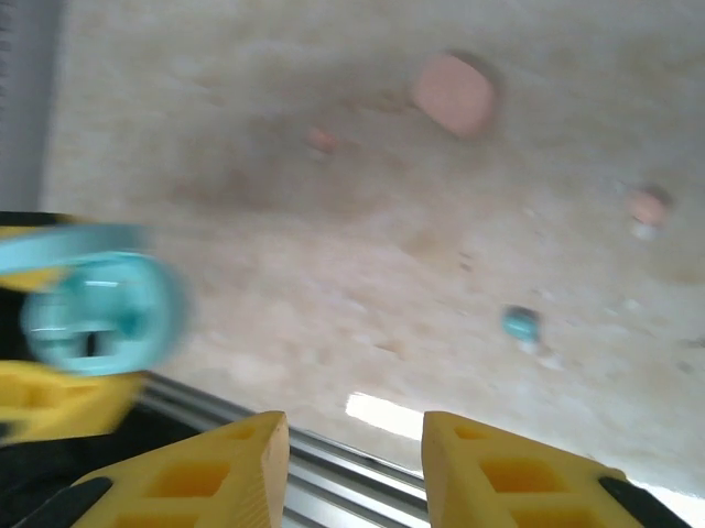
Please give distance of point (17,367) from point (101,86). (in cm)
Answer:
49.9 cm.
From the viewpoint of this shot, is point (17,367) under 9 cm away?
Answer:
No.
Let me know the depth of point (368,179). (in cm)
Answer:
34.3 cm.
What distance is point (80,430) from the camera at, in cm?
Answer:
15.1 cm.
